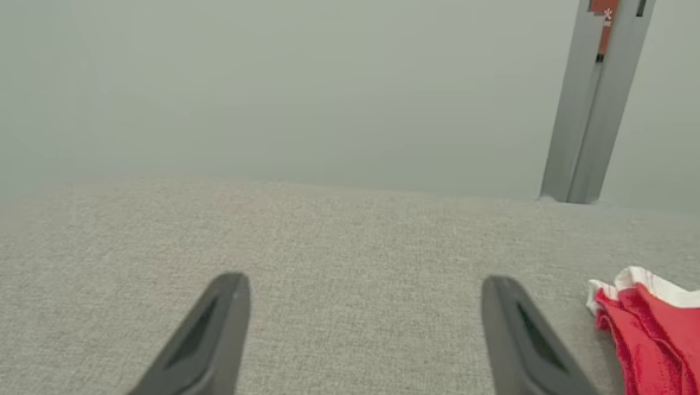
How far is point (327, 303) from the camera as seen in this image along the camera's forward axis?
1.032ft

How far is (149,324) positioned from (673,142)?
0.67 m

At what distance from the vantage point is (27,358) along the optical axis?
0.909 ft

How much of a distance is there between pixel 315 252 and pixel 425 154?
426mm

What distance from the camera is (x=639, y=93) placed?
69.9 centimetres

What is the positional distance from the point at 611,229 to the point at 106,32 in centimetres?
63.6

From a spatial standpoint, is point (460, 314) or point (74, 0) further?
point (74, 0)

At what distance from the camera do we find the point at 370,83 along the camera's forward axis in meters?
0.73

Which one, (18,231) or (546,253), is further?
(18,231)

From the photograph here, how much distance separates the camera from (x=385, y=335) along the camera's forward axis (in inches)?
11.44

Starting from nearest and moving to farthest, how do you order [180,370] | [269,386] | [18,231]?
[180,370]
[269,386]
[18,231]

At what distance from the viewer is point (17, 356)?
279mm

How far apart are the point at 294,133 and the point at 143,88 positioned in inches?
8.05

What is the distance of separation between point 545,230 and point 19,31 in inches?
27.64

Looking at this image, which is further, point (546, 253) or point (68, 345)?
point (546, 253)

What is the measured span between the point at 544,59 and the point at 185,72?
0.44 meters

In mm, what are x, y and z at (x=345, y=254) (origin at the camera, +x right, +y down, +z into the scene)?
(-3, 36, 363)

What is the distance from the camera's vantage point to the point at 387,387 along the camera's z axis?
0.26 m

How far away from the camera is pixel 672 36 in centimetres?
66.8

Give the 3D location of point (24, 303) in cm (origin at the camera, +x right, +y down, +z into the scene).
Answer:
(-18.6, 6.0, 32.1)

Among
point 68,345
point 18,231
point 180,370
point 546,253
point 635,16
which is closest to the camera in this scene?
point 180,370

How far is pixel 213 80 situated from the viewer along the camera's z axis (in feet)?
2.48

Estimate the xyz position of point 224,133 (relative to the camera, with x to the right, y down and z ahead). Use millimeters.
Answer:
(-168, -84, 786)
